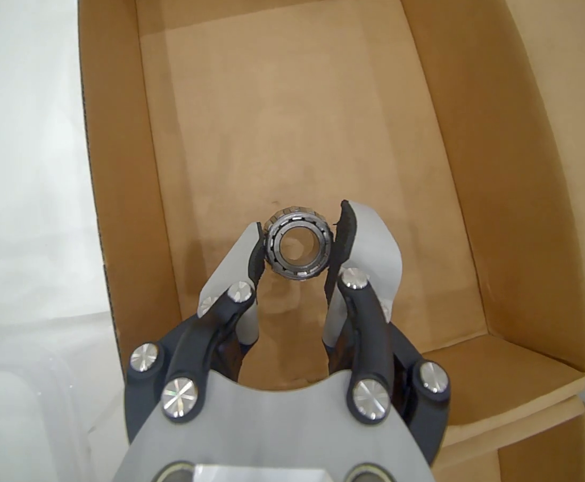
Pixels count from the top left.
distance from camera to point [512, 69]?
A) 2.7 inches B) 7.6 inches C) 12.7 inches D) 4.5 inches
D
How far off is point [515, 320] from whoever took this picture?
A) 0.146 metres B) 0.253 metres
A
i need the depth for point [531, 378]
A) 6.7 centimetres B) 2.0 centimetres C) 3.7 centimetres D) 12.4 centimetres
D
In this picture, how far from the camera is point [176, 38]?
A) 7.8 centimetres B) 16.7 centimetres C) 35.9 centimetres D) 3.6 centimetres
B
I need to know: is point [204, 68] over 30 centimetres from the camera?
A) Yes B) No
B
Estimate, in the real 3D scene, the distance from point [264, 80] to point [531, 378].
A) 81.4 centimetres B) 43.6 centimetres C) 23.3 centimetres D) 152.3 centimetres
C
